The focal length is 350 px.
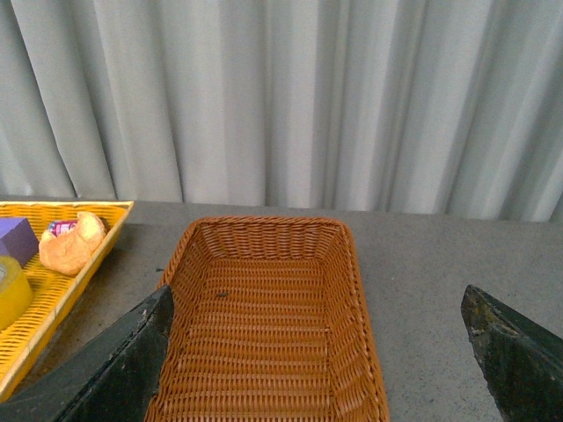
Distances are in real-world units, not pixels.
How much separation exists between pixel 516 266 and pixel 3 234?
78.9cm

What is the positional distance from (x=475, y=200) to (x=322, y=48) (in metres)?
0.423

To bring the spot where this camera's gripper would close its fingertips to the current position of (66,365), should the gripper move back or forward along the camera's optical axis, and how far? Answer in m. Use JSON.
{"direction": "back", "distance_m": 0.033}

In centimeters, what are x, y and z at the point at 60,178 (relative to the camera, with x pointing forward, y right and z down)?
(71.9, -45.9, -7.5)

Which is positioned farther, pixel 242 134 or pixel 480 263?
pixel 242 134

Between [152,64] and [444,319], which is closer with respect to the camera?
[444,319]

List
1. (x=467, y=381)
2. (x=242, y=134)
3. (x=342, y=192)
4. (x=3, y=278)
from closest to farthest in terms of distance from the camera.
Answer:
(x=467, y=381) → (x=3, y=278) → (x=242, y=134) → (x=342, y=192)

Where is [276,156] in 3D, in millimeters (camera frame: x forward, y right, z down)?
(695, -11, -117)

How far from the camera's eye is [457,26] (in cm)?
53.7

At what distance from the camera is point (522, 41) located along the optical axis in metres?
0.554

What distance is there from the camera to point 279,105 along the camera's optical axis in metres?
0.639

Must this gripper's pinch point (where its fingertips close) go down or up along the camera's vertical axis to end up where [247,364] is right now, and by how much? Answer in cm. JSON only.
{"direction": "down", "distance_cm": 14.4}

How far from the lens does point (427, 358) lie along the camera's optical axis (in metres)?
0.410

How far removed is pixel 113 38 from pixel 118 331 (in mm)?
605

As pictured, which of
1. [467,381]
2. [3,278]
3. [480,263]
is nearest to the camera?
[467,381]

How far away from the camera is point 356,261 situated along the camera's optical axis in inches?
18.05

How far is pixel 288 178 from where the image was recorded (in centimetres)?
70.8

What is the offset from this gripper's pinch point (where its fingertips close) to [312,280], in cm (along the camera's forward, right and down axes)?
(40.9, 3.7, 7.3)

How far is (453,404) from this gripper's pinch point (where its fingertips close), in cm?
35.7

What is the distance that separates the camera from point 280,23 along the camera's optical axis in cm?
56.5

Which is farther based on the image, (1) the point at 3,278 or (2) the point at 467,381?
(1) the point at 3,278

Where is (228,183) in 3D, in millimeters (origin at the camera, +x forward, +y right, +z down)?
(708, -108, -64)

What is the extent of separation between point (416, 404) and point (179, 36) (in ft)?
2.048

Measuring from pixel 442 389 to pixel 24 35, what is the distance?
778 millimetres

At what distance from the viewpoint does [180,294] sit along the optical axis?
442 millimetres

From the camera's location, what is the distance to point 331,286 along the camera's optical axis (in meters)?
0.480

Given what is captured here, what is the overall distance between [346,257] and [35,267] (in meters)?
0.475
